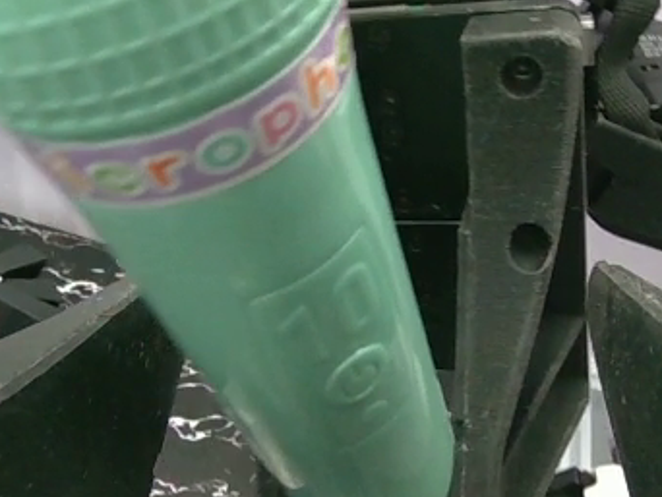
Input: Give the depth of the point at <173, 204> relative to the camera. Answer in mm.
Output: about 70 millimeters
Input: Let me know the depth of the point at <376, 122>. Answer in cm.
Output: about 16.7 centimeters
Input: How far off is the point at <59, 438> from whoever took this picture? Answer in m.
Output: about 0.099 meters
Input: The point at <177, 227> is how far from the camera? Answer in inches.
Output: about 2.9 inches
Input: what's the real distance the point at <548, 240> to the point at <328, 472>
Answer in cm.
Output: about 6.1 centimeters
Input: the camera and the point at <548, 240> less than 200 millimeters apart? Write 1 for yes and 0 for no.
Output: 1
